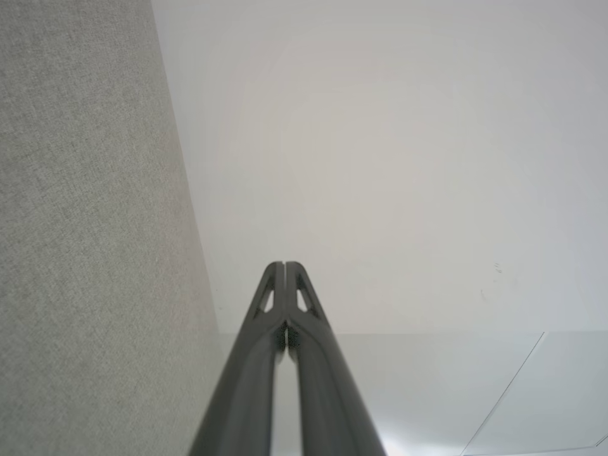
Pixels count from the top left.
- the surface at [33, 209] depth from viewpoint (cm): 15.7
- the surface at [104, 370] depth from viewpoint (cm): 21.8
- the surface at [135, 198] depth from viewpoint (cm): 26.0
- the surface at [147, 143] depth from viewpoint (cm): 28.5
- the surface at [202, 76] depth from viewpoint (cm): 50.0
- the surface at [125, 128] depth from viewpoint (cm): 24.7
